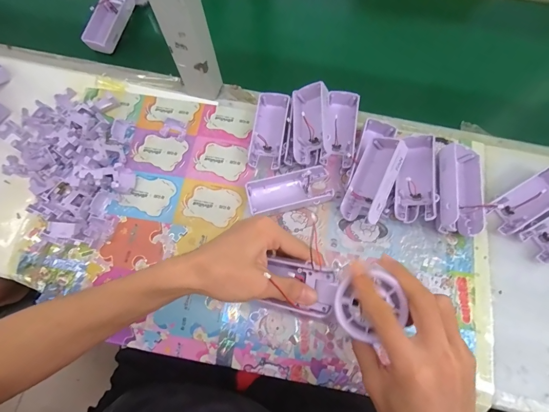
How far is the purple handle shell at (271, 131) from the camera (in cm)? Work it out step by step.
Opposite edges: (268, 92), (256, 168)
True size ≈ 10.6 cm
Apparent size = √((268 - 256)² + (168 - 92)²) = 77 px
Focal length ≈ 310 px
Distance from the camera = focal length · true size / apparent size = 310 · 10.6 / 77 = 42.7 cm
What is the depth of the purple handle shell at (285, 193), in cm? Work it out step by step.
Opposite edges: (249, 210), (333, 190)
True size ≈ 11.4 cm
Apparent size = √((333 - 249)² + (210 - 190)²) = 86 px
Distance from the camera = focal length · true size / apparent size = 310 · 11.4 / 86 = 41.1 cm
